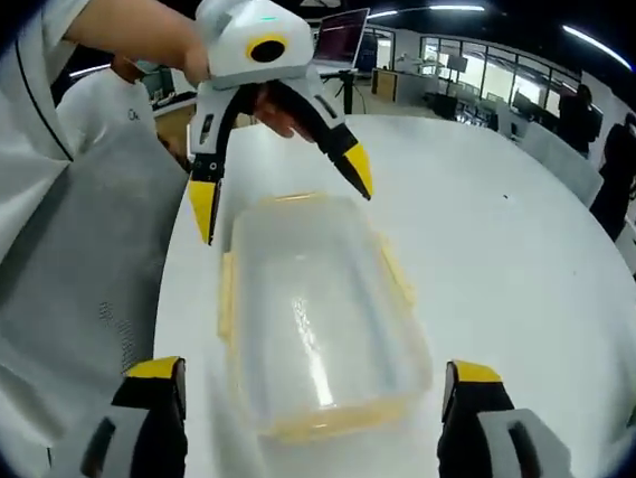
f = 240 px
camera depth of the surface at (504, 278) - 22.7 centimetres
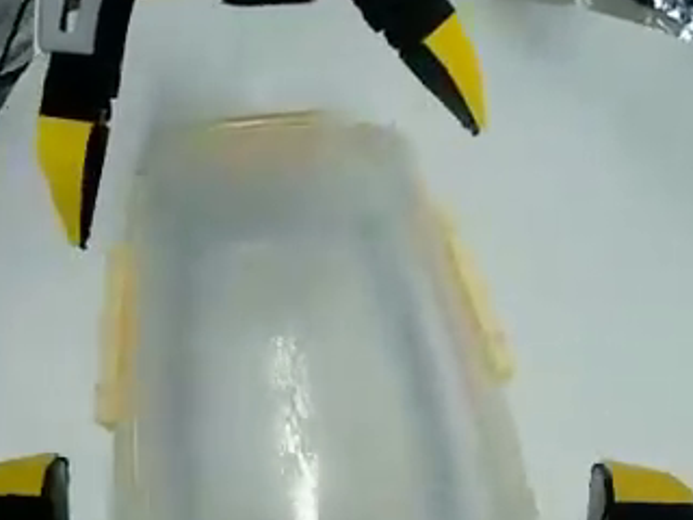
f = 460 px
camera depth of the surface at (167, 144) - 27.7 centimetres
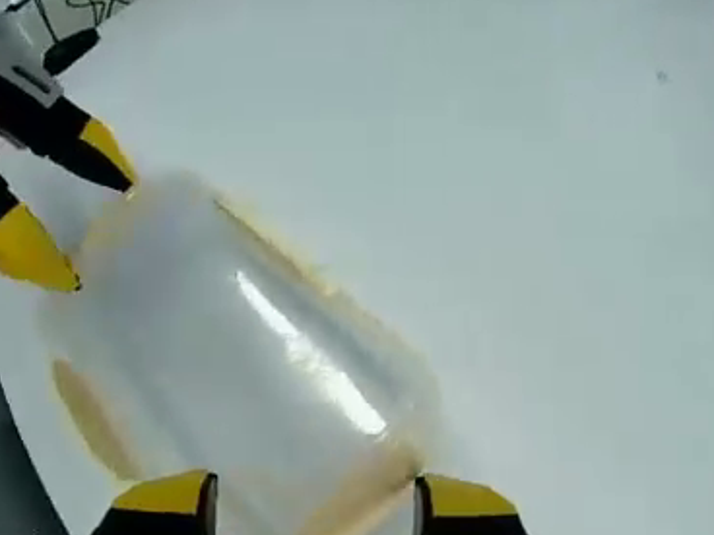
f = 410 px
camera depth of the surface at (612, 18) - 33.1 centimetres
